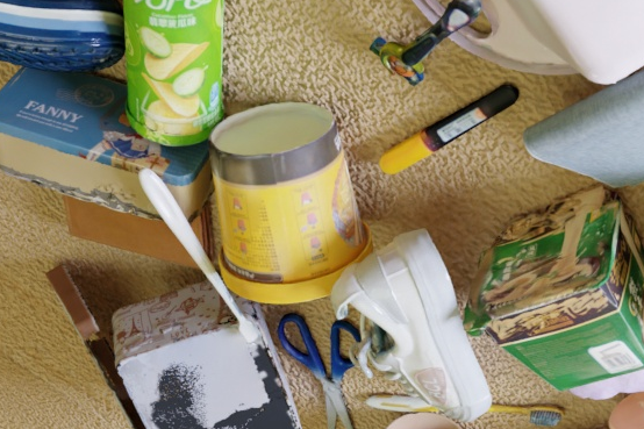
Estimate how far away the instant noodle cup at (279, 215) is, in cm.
79.3
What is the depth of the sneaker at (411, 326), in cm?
83.3
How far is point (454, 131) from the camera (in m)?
0.76
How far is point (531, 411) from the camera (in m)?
0.96
